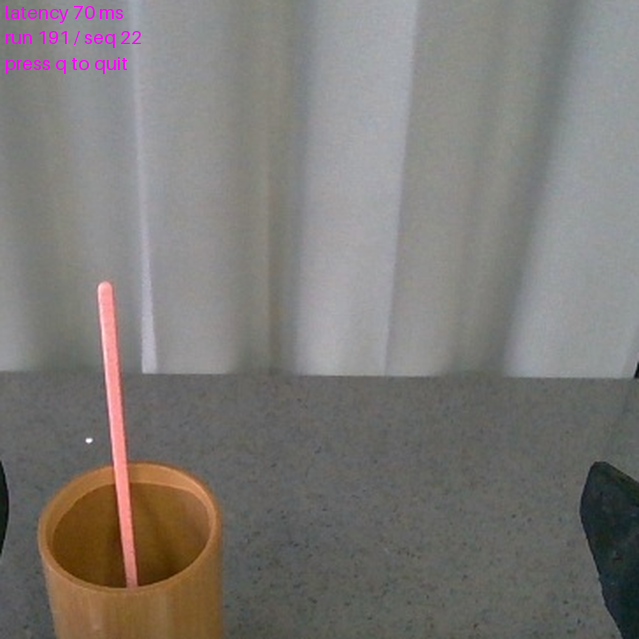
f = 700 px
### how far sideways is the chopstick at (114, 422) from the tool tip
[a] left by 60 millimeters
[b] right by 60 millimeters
[a]

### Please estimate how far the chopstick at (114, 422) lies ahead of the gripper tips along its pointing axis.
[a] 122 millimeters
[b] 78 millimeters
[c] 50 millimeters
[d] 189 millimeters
[d]

